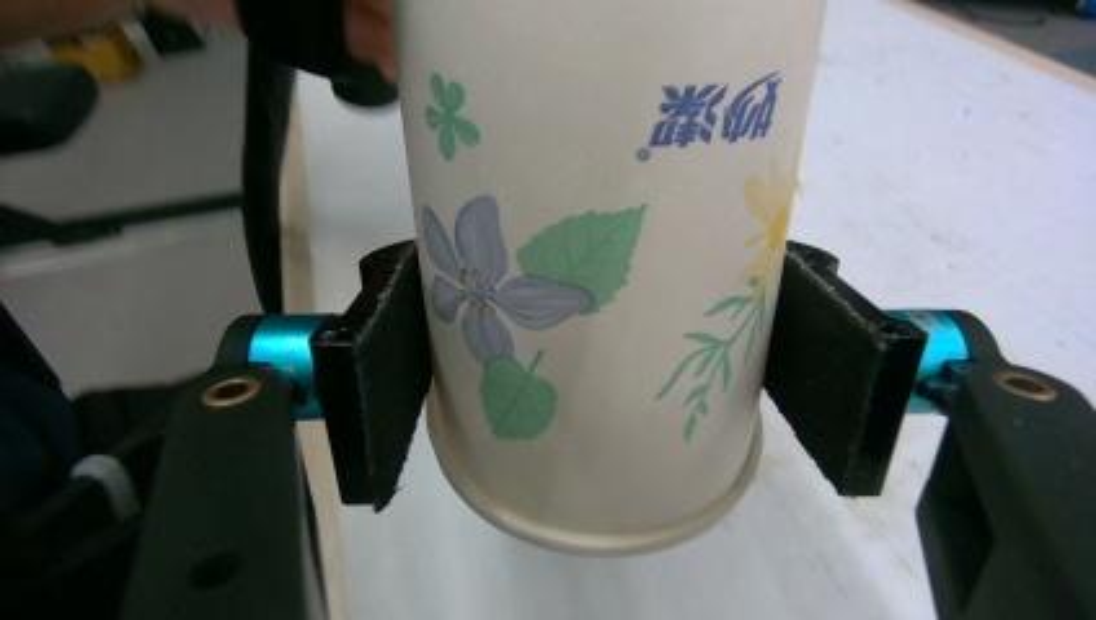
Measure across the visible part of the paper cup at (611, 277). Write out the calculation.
Physical size ≈ 5.2 cm
Opposite edges: (425, 277), (776, 277)
Apparent size = 776 - 425 = 351 px
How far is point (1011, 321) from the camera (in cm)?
23.8
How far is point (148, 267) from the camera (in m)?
1.242
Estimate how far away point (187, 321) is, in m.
1.126
